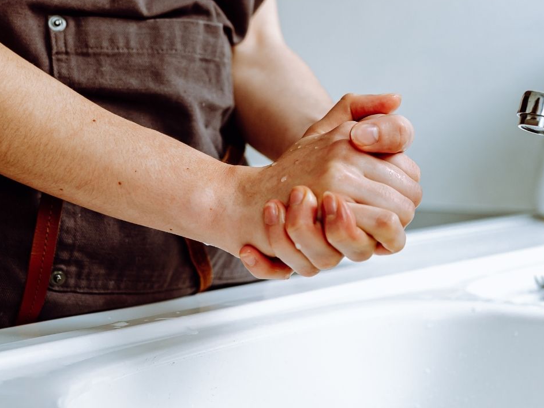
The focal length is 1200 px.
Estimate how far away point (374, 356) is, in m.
0.753
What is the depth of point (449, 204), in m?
1.458
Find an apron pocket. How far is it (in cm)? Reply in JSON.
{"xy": [152, 98], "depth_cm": 81.0}
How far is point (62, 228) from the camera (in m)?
0.771
